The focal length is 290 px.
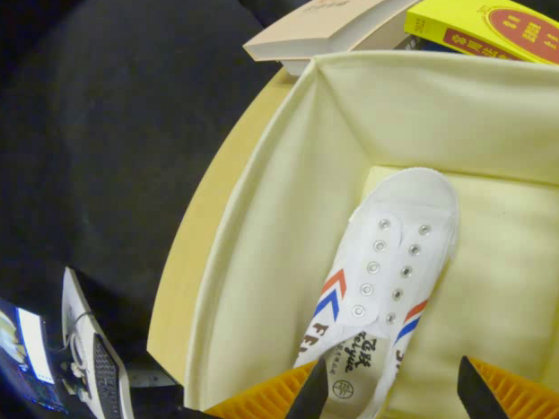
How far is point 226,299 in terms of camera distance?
0.452 feet

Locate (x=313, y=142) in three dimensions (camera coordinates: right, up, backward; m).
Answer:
(0.018, 0.047, -0.174)

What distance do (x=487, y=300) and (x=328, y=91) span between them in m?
0.216

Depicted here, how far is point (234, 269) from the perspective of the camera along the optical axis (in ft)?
0.468

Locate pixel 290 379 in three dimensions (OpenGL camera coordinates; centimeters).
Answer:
(-0.3, -9.0, -11.6)

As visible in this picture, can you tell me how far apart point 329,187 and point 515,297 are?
179mm

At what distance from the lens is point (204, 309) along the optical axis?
125 mm

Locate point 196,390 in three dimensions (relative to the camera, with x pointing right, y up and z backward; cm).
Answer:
(-5.4, -9.7, -11.5)

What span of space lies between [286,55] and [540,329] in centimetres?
42.6

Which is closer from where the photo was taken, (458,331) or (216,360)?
(216,360)

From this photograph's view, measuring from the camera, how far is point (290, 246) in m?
0.174

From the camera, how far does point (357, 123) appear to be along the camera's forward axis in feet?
0.624

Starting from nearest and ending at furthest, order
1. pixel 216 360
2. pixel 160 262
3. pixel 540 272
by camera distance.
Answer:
pixel 216 360
pixel 540 272
pixel 160 262

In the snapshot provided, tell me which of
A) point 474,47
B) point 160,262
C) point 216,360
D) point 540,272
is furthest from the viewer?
point 160,262

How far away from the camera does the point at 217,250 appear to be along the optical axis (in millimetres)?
132

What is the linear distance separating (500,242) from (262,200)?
189mm

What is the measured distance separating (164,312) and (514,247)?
1.581 feet

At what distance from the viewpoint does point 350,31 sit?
26.0cm

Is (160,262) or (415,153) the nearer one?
(415,153)

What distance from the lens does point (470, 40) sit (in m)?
0.203

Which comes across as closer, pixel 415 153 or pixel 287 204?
pixel 287 204

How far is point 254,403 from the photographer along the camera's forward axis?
0.092 m
